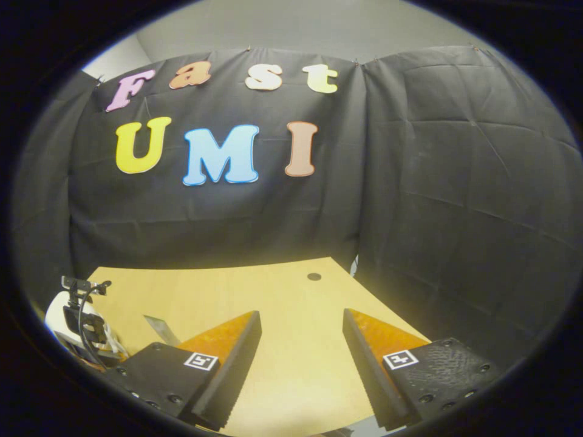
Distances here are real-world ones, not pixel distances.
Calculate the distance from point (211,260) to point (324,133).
104.6 cm

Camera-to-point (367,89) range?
115.9 cm

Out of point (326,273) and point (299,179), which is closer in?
Point (326,273)

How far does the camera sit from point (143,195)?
76.4 cm

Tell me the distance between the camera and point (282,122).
100.0 cm

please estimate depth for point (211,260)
88.4 cm

